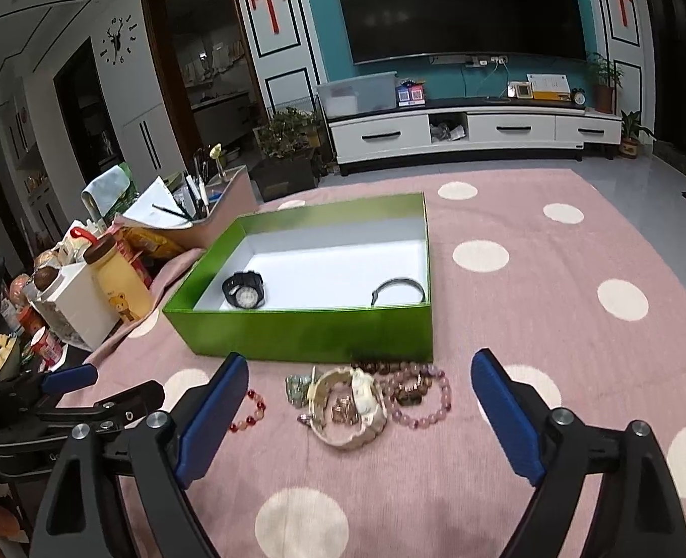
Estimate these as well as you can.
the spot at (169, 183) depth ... 0.6 metres
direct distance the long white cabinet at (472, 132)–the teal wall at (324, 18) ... 1.2 metres
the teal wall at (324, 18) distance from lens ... 1.5 metres
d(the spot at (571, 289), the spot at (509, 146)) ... 1.7 metres
